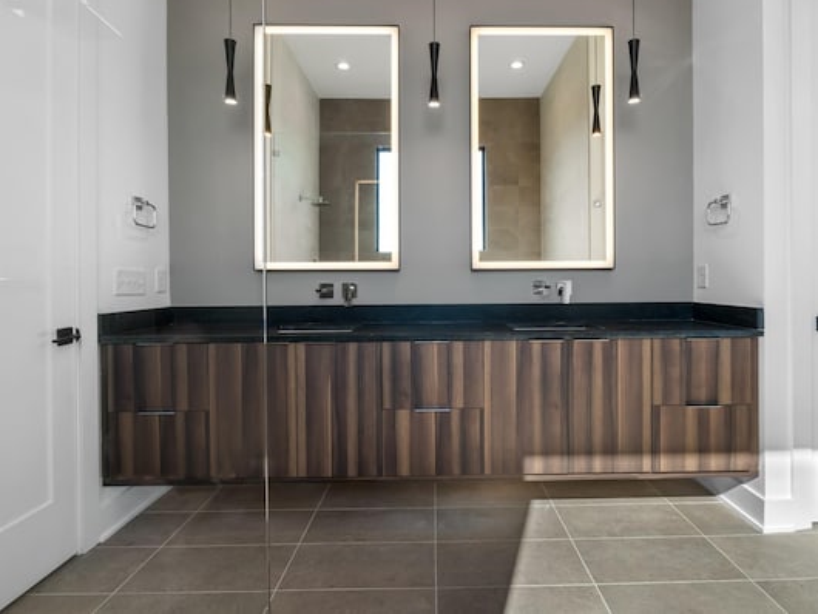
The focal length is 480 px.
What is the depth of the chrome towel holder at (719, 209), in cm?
221.3
